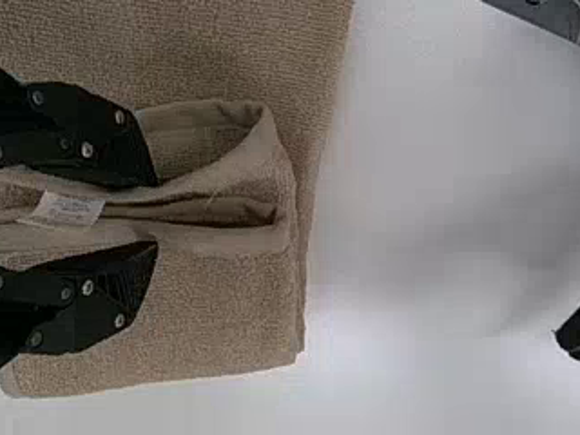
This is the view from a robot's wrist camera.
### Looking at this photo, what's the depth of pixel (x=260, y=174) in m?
approximately 0.222 m

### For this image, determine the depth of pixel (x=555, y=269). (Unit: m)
approximately 0.332 m

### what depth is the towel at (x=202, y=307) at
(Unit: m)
approximately 0.247 m

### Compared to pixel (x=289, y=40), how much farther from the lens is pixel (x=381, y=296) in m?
approximately 0.094 m

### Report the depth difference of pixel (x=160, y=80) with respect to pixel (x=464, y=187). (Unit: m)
approximately -0.069 m

